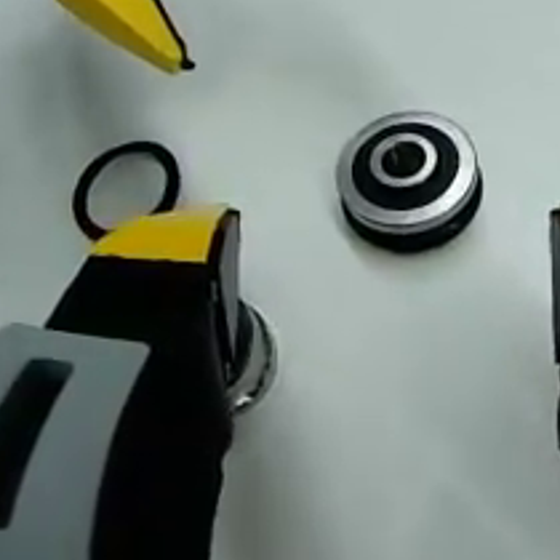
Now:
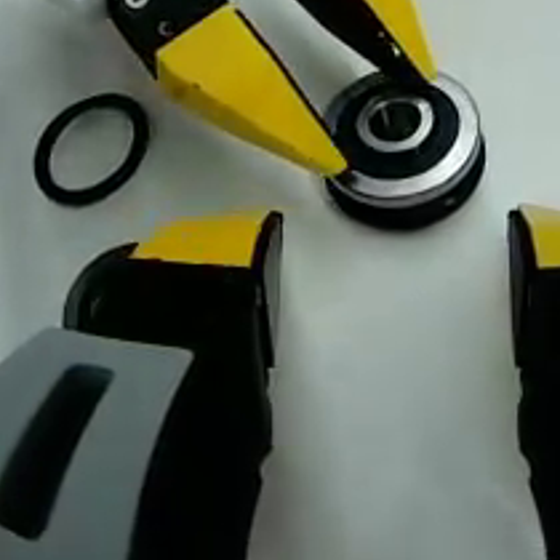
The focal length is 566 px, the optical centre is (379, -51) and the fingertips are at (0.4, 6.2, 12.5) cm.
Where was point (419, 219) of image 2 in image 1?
[426, 243]
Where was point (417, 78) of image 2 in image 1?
[420, 120]
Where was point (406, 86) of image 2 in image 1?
[412, 128]
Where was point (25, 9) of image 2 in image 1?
[46, 47]
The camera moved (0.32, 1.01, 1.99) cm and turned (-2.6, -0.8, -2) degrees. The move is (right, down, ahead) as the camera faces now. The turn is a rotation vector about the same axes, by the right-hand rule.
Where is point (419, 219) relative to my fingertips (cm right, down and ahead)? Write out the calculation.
In image 1: (426, 243)
Lens distortion: too large to triangulate
Depth ≈ 12.5 cm
Right of the camera ≈ 0.9 cm
Down from the camera ≈ 6.5 cm
From the fingertips = (right, down, depth) − fingertips = (0.9, 6.5, 12.5) − (0.4, 6.2, 12.5) = (0.5, 0.3, 0.0) cm
Would the fingertips close on that exact spot? yes
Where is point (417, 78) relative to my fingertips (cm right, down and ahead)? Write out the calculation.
In image 1: (420, 120)
Lens distortion: too large to triangulate
Depth ≈ 13.7 cm
Right of the camera = (x − centre x) × depth / focal length = (417 − 379) × 13.7 / 566 = 0.9 cm
Down from the camera = (y − centre y) × depth / focal length = (78 − (-51)) × 13.7 / 566 = 3.1 cm
From the fingertips = (right, down, depth) − fingertips = (0.9, 3.1, 13.7) − (0.4, 6.2, 12.5) = (0.5, -3.1, 1.2) cm
Would the fingertips close on that exact spot? no
